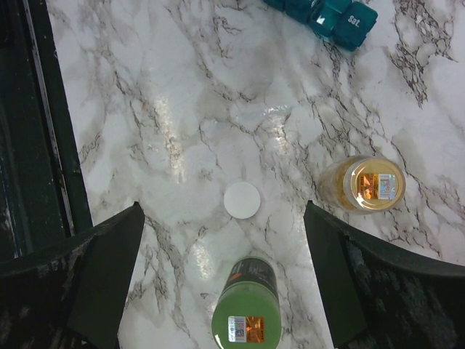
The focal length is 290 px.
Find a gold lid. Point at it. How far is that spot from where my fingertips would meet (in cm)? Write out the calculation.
Where the fingertips would meet: pixel (222, 213), depth ≈ 14.9 cm
Gold lid: pixel (376, 178), depth ≈ 20.1 cm
Forward = object depth - fingertip depth = 20.1 - 14.9 = 5.2 cm
Right of the fingertips ≈ 10.7 cm
Down from the fingertips ≈ -1.8 cm
Total distance = √(forward² + right² + down²) = √(5.2² + 10.7² + (-1.8)²) = 12.0 cm
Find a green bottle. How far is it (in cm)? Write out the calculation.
Position in the image: (245, 321)
Edge pixels: (218, 303), (278, 303)
Span in the image = 278 - 218 = 60 px
Real span ≈ 4.4 cm
Depth = focal length · real span / span in the image = 290 · 4.4 / 60 = 21.3 cm
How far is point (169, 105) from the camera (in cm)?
31.9
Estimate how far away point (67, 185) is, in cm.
33.6
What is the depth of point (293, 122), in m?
0.303
